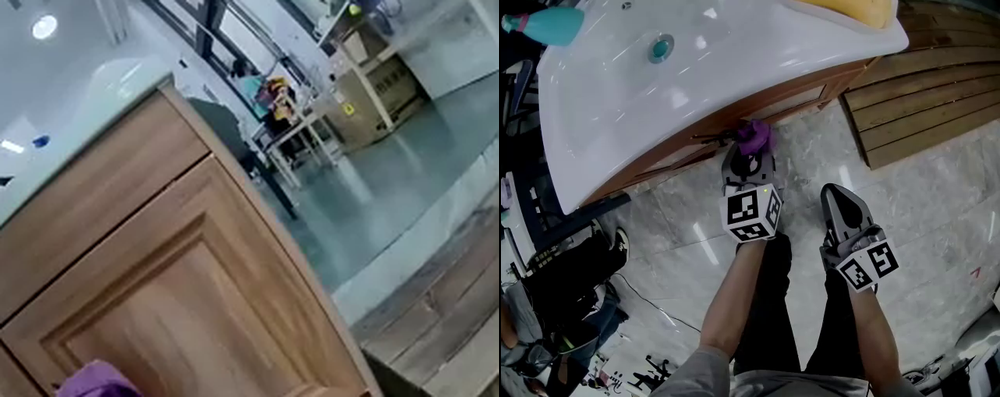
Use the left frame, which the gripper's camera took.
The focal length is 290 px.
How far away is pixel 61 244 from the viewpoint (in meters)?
0.219

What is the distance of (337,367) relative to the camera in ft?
0.872

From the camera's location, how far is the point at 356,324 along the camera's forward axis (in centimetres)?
68.3

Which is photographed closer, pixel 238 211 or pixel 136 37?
pixel 238 211

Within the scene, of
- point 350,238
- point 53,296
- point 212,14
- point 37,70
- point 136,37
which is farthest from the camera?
point 136,37

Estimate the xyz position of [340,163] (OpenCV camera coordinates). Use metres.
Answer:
(0.649, -0.255, 2.222)

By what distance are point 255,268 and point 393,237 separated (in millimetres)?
631

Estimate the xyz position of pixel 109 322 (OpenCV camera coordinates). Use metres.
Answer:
(-0.123, 0.111, 0.227)

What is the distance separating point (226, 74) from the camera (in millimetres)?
5452

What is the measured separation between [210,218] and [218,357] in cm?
13.1

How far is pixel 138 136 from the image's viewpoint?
0.244 metres

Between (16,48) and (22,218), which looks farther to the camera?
(16,48)

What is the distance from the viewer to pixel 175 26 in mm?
5352

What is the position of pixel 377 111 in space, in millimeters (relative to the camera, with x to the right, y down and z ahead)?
(865, -593, 2066)

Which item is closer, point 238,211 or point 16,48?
point 238,211

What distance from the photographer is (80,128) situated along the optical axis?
0.226 meters

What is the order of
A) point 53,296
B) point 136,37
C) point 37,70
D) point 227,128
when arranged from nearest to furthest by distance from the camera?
point 53,296 → point 227,128 → point 37,70 → point 136,37

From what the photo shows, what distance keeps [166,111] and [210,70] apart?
5.767 meters

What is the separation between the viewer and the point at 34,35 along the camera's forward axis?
4.485 metres

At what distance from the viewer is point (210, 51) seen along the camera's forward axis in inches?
208.18

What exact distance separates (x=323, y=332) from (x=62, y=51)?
7.151 metres

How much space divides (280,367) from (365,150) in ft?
6.739

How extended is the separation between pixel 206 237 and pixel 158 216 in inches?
1.80
